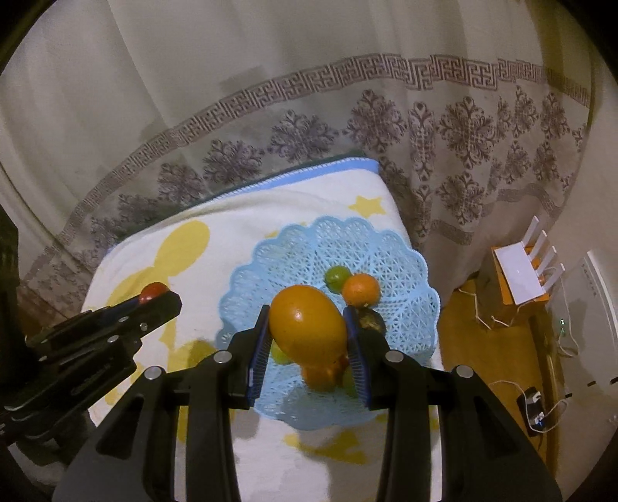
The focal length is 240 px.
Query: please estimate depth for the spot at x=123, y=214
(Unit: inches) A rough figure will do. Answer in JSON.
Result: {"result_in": 21}
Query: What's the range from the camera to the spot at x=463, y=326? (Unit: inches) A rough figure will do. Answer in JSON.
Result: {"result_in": 30}
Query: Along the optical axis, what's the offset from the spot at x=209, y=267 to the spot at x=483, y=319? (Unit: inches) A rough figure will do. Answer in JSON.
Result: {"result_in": 14}
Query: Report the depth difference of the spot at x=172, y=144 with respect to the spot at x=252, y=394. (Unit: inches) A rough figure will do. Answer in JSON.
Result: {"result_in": 14}
